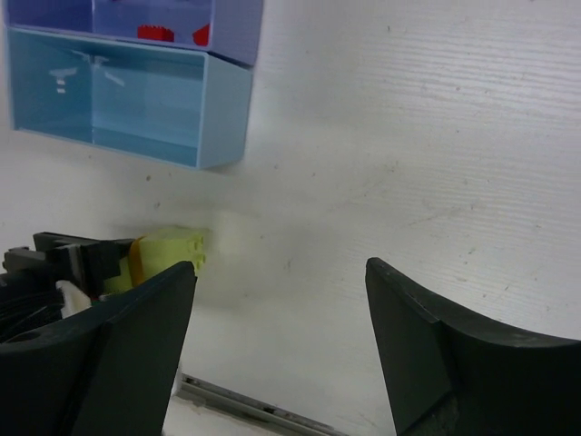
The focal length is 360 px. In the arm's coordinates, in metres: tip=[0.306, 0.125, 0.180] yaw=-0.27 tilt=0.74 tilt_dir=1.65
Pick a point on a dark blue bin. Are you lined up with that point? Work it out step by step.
Dark blue bin: pixel (241, 32)
Where the gripper would land if lowered vertically: (343, 211)
Offset right in the picture ≈ -0.064 m
Offset up in the picture ≈ 0.130 m
Picture right, in the arm's axes = (cos(yaw), sin(yaw)) = (cos(-0.27), sin(-0.27)) = (0.964, -0.267)
Picture up, in the arm's axes = (-sin(yaw), cos(yaw)) = (0.267, 0.964)
Move = offset right × picture right + offset up × picture up = -0.064 × (0.964, -0.267) + 0.130 × (0.267, 0.964) = (-0.027, 0.142) m
Goal = tip + move = (0.306, 0.125) + (-0.027, 0.142) = (0.279, 0.267) m
Distance to move = √((-0.027)² + 0.142²) = 0.145 m
Lined up (within 0.02 m)? 0.145 ≥ 0.02, so no
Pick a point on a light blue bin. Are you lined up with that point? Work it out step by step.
Light blue bin: pixel (127, 100)
Where the gripper would land if lowered vertically: (343, 211)
Offset right in the picture ≈ -0.195 m
Offset up in the picture ≈ 0.097 m
Picture right, in the arm's axes = (cos(yaw), sin(yaw)) = (cos(-0.27), sin(-0.27)) = (0.964, -0.267)
Picture up, in the arm's axes = (-sin(yaw), cos(yaw)) = (0.267, 0.964)
Move = offset right × picture right + offset up × picture up = -0.195 × (0.964, -0.267) + 0.097 × (0.267, 0.964) = (-0.162, 0.146) m
Goal = tip + move = (0.306, 0.125) + (-0.162, 0.146) = (0.144, 0.271) m
Distance to move = √((-0.162)² + 0.146²) = 0.218 m
Lined up (within 0.02 m)? 0.218 ≥ 0.02, so no
